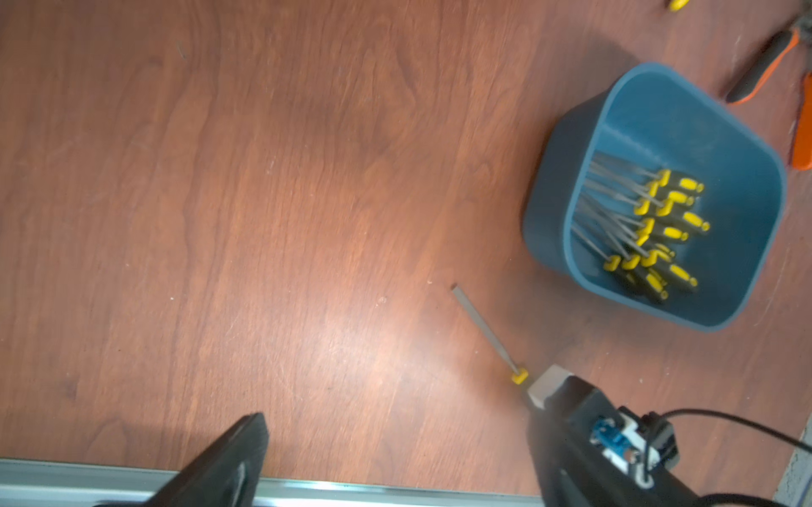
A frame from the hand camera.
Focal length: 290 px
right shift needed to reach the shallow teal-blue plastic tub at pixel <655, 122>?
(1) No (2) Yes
(2)
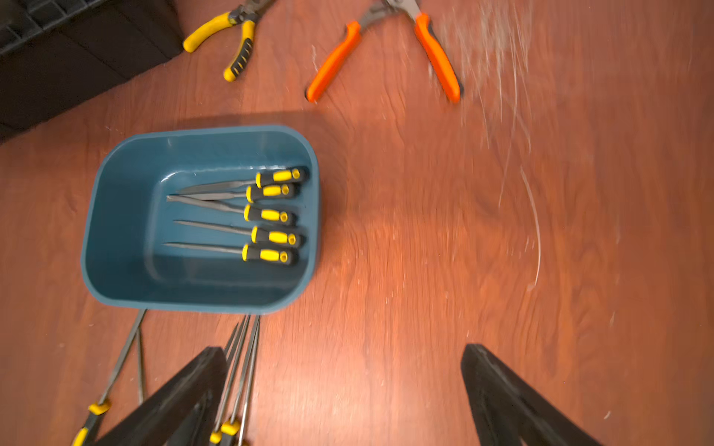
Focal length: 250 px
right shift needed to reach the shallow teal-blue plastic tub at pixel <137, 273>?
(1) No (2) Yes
(1)
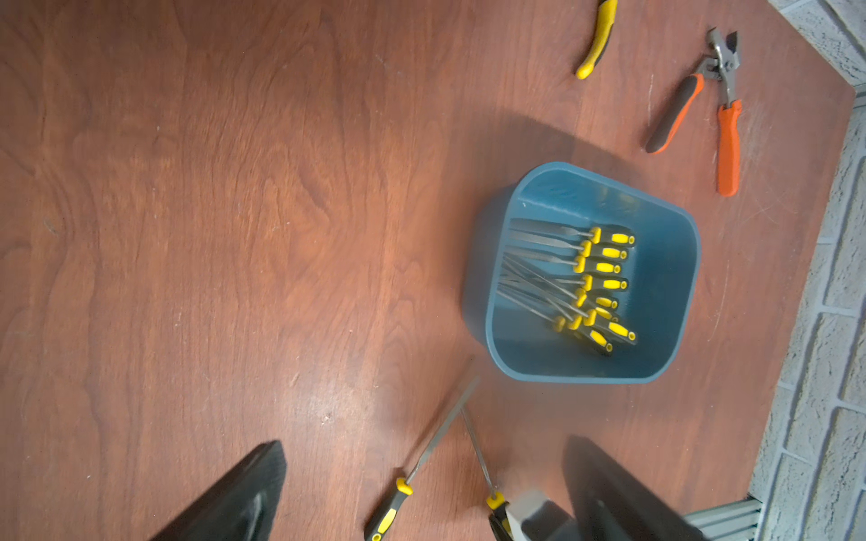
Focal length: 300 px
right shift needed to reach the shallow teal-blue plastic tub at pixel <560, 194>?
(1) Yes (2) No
(1)
